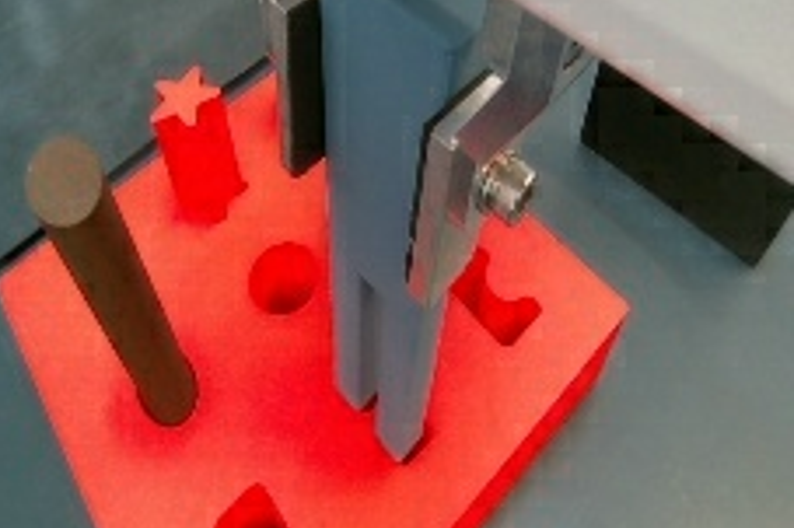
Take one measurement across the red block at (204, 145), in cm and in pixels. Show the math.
Real size ≈ 3.3 cm
Endpoints: (167, 158), (230, 137)
Size in the image = √((230 - 167)² + (158 - 137)²) = 66 px
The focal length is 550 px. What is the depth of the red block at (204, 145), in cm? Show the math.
Distance from the camera = focal length · real size / size in the image = 550 · 3.3 / 66 = 27.5 cm
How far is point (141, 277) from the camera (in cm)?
19.6
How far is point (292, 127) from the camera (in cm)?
14.8
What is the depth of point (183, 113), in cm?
26.3
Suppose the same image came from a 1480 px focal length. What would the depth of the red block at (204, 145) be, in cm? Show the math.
Distance from the camera = focal length · real size / size in the image = 1480 · 3.3 / 66 = 74.0 cm
